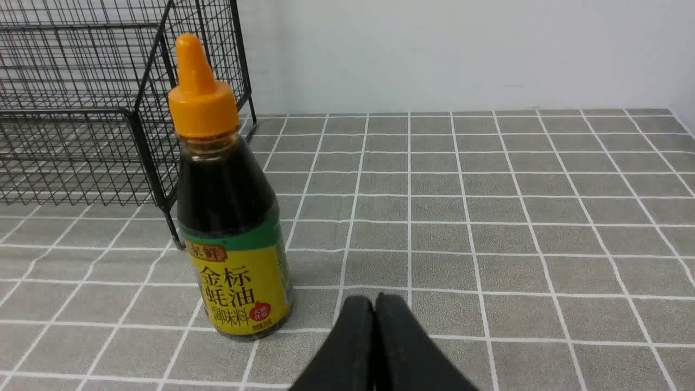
From the lens, the point at x=676, y=191 is about 43 cm away.
In this image, the depth of the point at x=457, y=295 is roughly 34 cm.
The depth of the point at x=393, y=20 is 53 cm.
The camera depth at the point at x=586, y=195 is 43 cm.
From the lens, the point at x=434, y=334 is about 31 cm away.
Along the camera's viewing axis, the point at x=6, y=314 is 34 cm out.
